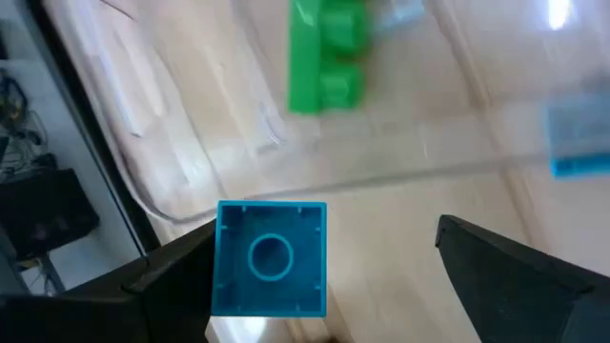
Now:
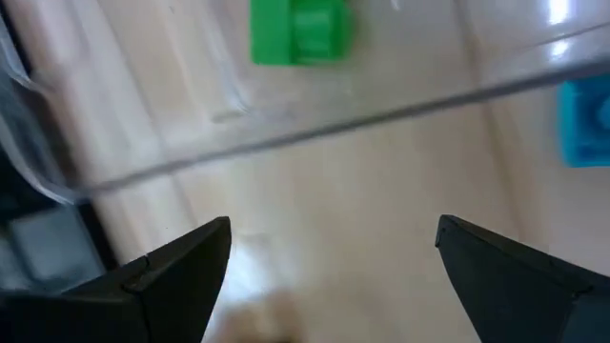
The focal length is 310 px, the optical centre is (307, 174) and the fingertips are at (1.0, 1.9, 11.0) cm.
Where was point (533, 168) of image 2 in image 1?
[528, 177]
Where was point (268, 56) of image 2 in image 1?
[301, 105]
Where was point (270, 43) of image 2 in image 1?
[302, 95]
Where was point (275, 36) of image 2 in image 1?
[307, 91]
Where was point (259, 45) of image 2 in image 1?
[294, 96]
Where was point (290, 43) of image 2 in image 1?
[317, 97]
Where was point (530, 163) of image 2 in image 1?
[525, 173]
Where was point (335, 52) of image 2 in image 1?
[351, 103]
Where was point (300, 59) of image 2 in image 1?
[325, 109]
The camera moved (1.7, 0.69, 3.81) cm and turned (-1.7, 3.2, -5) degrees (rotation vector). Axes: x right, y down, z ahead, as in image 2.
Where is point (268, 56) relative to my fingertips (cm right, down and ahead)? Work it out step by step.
Match in image 1: (301, 105)
Lens distortion: small
Without the rotation = (301, 105) rotated by (1.7, -3.2, 5) degrees = (290, 94)
Disparity in y = 94 - 56 = 38 px
Pixels from centre = 94 - 174 = -80 px
Depth = (focal length · move down - pixels from centre · move ahead) / disparity = (310 · 0.69 - (-80) · 3.81) / 38 = (213.9 - (-304.8)) / 38 = 518.7 / 38 = 13.7 cm
Right of the camera = (x - centre x) · depth / focal length = (268 - 307) · 13.7 / 310 = -1.7 cm
Down from the camera = (y - centre y) · depth / focal length = (56 - 174) · 13.7 / 310 = -5.2 cm
From the fingertips = (right, down, depth) - fingertips = (-1.7, -5.2, 13.7) - (1.0, 1.9, 11.0) = (-2.7, -7.1, 2.7) cm
Would the fingertips close on that exact spot? no
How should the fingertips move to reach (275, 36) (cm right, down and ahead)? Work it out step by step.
Match in image 1: (307, 91)
Lens distortion: small
Without the rotation = (307, 91) rotated by (1.7, -3.2, 5) degrees = (297, 81)
Disparity in y = 81 - 36 = 45 px
Pixels from centre = 81 - 174 = -93 px
Depth = (focal length · move down - pixels from centre · move ahead) / disparity = (310 · 0.69 - (-93) · 3.81) / 45 = (213.9 - (-354.33)) / 45 = 568.23 / 45 = 12.6 cm
Right of the camera = (x - centre x) · depth / focal length = (275 - 307) · 12.6 / 310 = -1.3 cm
Down from the camera = (y - centre y) · depth / focal length = (36 - 174) · 12.6 / 310 = -5.6 cm
From the fingertips = (right, down, depth) - fingertips = (-1.3, -5.6, 12.6) - (1.0, 1.9, 11.0) = (-2.3, -7.5, 1.6) cm
Would the fingertips close on that exact spot? no
